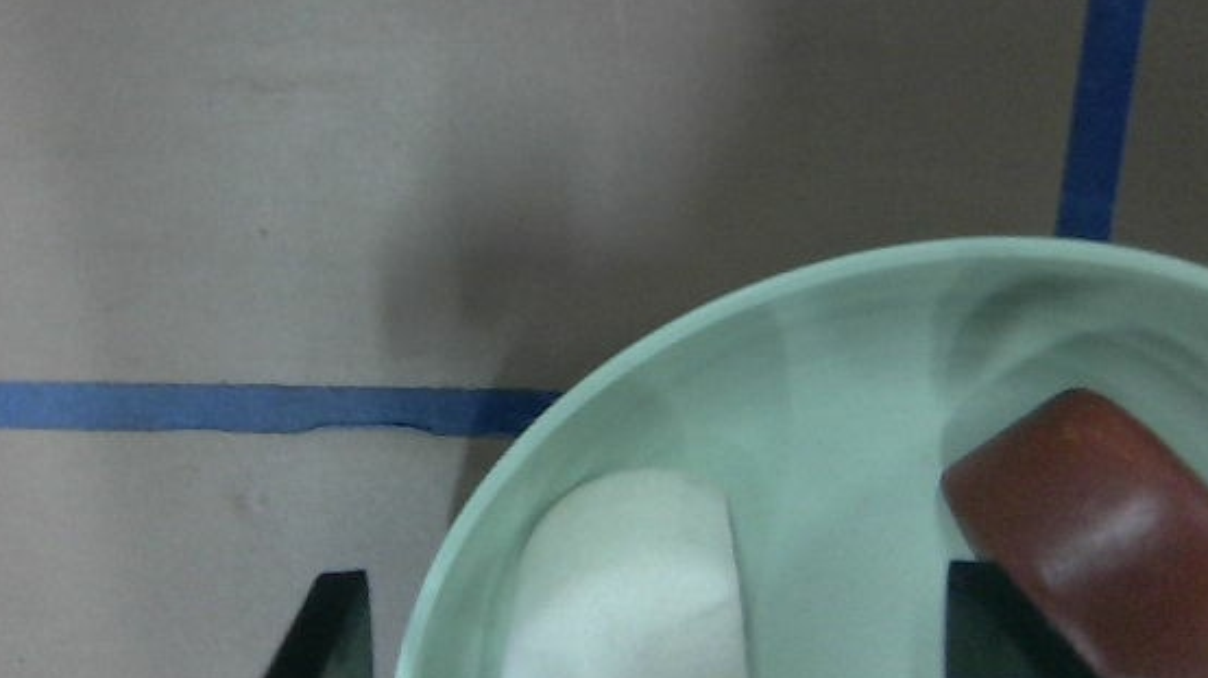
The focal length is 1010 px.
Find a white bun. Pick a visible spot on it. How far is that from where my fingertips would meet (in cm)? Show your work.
Where the fingertips would meet: at (651, 602), depth: about 16.0 cm
White bun: at (622, 628), depth: about 15.7 cm
Ahead = object depth - fingertip depth = 15.7 - 16.0 = -0.3 cm
Right of the fingertips: about -0.5 cm
Down from the fingertips: about 0.3 cm
Distance = sqrt(ahead^2 + right^2 + down^2) = sqrt((-0.3)^2 + (-0.5)^2 + 0.3^2) = 0.7 cm
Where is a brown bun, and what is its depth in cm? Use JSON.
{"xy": [1102, 530], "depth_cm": 16.1}
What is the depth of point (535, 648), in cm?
15.7
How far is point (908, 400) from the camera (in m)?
0.184
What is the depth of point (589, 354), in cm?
19.0
